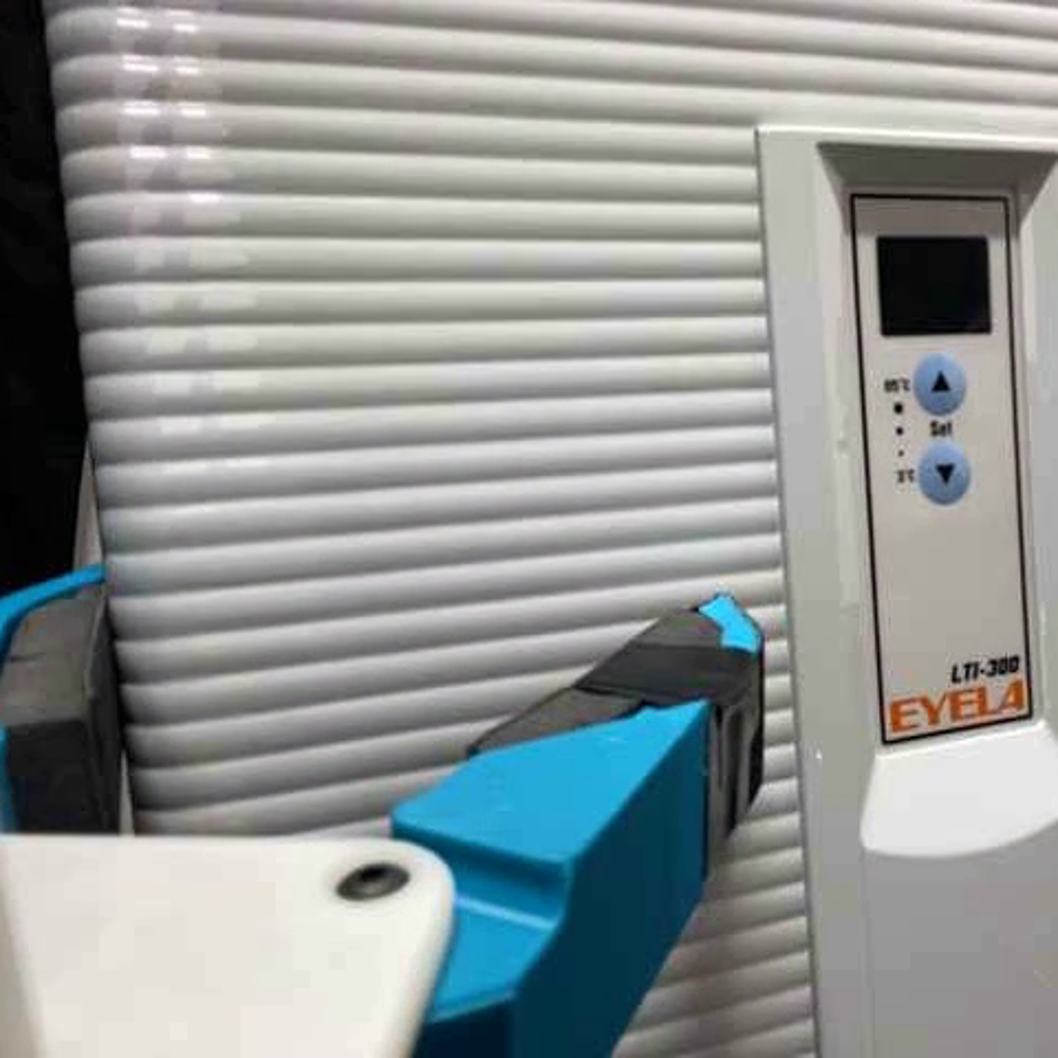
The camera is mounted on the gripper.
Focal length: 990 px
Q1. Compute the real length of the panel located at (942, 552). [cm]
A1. 12.0

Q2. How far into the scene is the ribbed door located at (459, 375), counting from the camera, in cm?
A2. 18.7

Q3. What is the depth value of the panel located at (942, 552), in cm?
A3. 22.5

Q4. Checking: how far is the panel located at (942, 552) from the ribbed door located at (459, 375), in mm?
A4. 113

